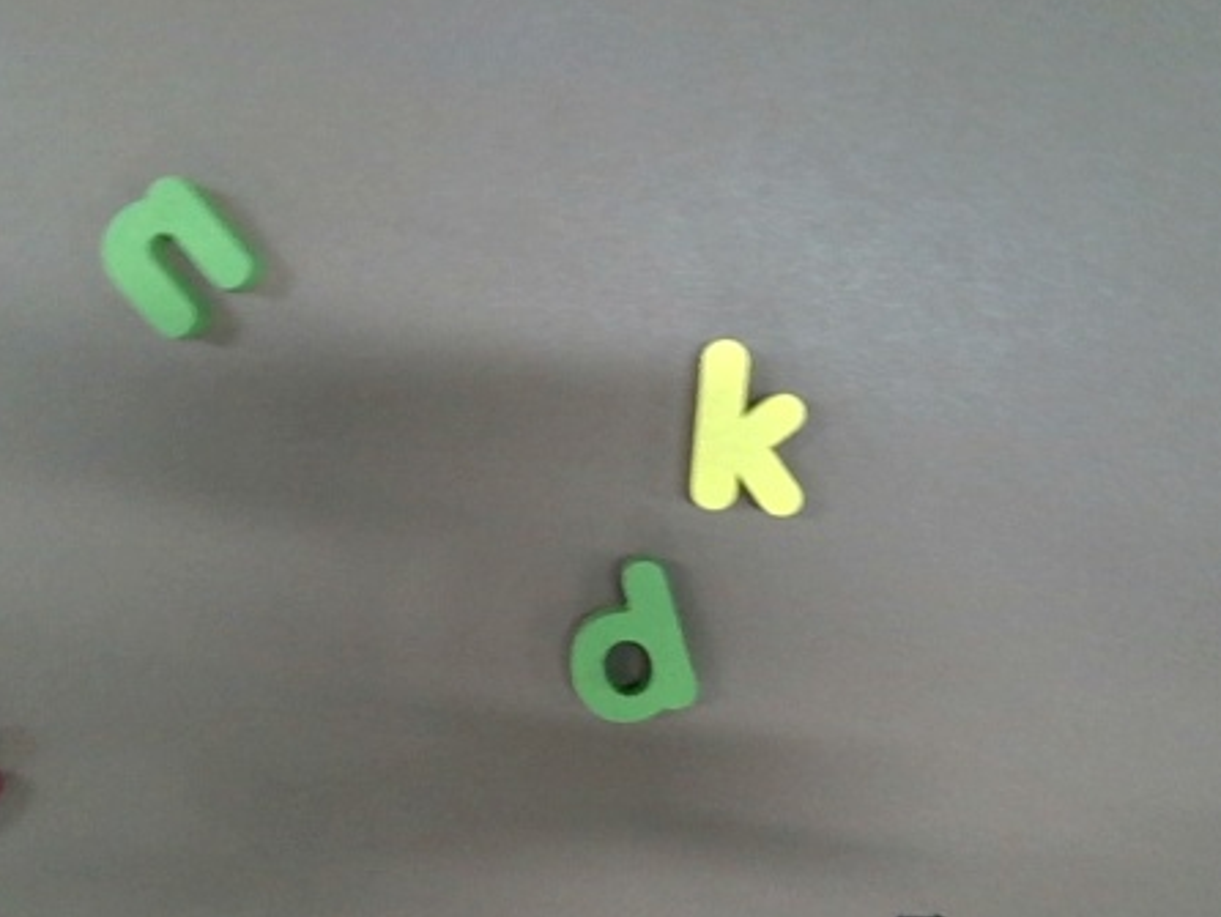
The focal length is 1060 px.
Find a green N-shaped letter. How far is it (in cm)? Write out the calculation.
Position in the image: (176, 212)
Edge pixels: (128, 297), (222, 216)
Apparent span = √((222 - 128)² + (297 - 216)²) = 124 px
Physical span ≈ 2.4 cm
Depth = focal length × physical span / apparent span = 1060 × 2.4 / 124 = 20.5 cm
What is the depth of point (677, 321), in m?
0.210
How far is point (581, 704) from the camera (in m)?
0.225
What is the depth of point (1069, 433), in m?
0.216
